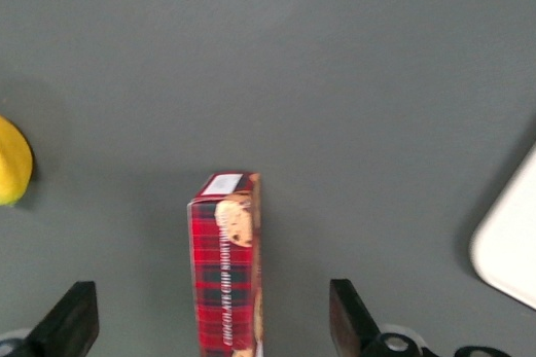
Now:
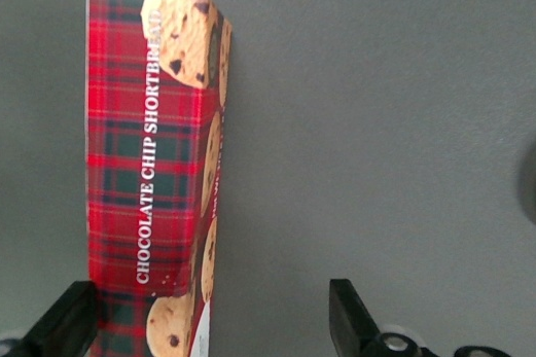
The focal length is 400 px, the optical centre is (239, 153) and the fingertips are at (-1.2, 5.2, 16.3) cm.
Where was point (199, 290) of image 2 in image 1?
[255, 338]
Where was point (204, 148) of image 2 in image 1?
[253, 271]
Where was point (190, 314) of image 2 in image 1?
[253, 355]
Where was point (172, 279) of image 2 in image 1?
[244, 342]
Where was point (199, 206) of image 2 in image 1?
[253, 299]
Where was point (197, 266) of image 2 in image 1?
[254, 327]
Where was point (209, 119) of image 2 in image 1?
[254, 253]
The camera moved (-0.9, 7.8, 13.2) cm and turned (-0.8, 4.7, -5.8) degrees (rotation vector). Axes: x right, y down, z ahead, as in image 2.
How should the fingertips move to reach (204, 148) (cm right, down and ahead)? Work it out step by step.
In image 1: (253, 271)
Lens distortion: small
With the camera's turn undone = (253, 271) rotated by (0.8, -4.7, 5.8) degrees = (209, 264)
Shift in y = 264 - 148 = 116 px
Pixels from centre = 264 - 153 = 111 px
Depth = (focal length * move down - pixels from centre * move ahead) / shift = (400 * 7.8 - 111 * 13.2) / 116 = (3120 - 1465.2) / 116 = 1654.8 / 116 = 14.3 cm
Right of the camera = (x - centre x) * depth / focal length = (204 - 239) * 14.3 / 400 = -1.3 cm
Down from the camera = (y - centre y) * depth / focal length = (148 - 153) * 14.3 / 400 = -0.2 cm
Offset = (right, down, depth) - fingertips = (-1.3, -0.2, 14.3) - (-1.2, 5.2, 16.3) = (-0.1, -5.4, -2.0) cm
If I closed now, would that point be between the fingertips? no
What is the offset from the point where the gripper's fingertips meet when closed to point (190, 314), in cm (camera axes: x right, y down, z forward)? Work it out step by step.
In image 1: (253, 355)
Lens distortion: small, but the shift is too small to rely on once the turn is undone
Depth ~ 15.4 cm
Right of the camera = (x - centre x) * depth / focal length = (190 - 239) * 15.4 / 400 = -1.9 cm
Down from the camera = (y - centre y) * depth / focal length = (314 - 153) * 15.4 / 400 = 6.2 cm
Offset = (right, down, depth) - fingertips = (-1.9, 6.2, 15.4) - (-1.2, 5.2, 16.3) = (-0.7, 1.0, -0.9) cm
If I closed now, would that point be between the fingertips? yes
